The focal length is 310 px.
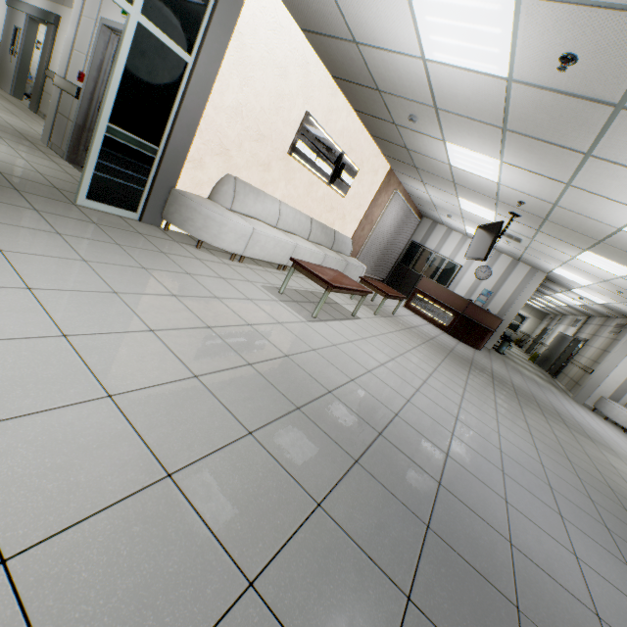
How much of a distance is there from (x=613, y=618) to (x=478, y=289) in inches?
462

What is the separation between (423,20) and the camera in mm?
3080

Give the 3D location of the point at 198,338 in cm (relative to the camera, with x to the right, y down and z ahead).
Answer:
(-85, 18, 231)

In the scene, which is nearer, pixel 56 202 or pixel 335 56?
pixel 56 202

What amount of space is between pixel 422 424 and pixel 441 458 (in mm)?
412

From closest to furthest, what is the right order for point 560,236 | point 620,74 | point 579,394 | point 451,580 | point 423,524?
1. point 451,580
2. point 423,524
3. point 620,74
4. point 560,236
5. point 579,394

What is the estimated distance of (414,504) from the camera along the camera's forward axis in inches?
73.4

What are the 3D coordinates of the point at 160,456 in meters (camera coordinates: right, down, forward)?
(-0.65, 0.60, 1.33)

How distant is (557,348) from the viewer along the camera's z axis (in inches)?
613

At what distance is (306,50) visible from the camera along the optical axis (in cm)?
471

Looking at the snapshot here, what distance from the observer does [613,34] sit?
228 cm

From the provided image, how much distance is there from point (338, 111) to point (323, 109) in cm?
46

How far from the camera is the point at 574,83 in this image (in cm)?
286

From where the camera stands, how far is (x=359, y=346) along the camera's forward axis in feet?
13.4

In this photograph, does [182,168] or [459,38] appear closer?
[459,38]

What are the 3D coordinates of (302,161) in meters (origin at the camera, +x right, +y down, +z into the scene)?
(-0.21, -2.84, 5.84)

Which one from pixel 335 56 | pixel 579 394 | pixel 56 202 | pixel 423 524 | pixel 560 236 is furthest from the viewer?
pixel 579 394

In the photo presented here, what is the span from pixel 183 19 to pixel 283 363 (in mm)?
3922

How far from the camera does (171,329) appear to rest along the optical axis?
2244mm

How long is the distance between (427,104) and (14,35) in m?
11.9

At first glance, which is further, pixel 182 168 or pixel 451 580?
pixel 182 168

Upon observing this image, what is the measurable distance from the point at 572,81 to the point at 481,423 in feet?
11.7

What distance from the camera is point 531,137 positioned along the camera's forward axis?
400 centimetres
